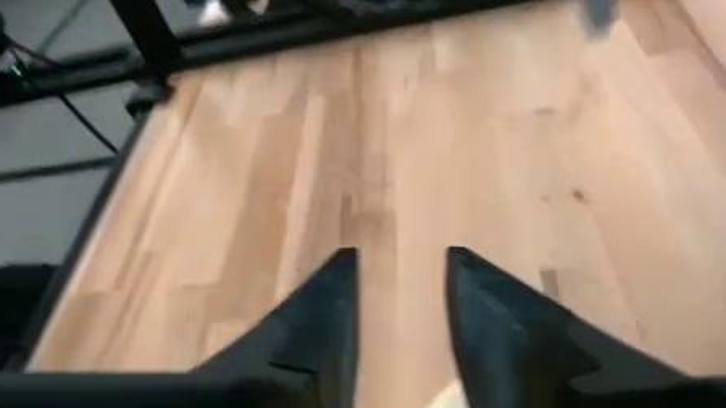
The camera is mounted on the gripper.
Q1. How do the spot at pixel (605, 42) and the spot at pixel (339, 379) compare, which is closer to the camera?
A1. the spot at pixel (339, 379)

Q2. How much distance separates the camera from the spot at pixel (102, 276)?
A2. about 41.7 cm

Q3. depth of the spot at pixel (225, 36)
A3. about 62.4 cm

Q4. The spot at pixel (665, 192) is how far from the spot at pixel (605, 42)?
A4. about 18.3 cm

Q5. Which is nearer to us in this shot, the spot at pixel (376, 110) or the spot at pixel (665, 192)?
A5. the spot at pixel (665, 192)

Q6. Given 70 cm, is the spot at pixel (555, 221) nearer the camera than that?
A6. yes

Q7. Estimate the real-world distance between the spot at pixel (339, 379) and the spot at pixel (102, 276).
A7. about 40.3 cm

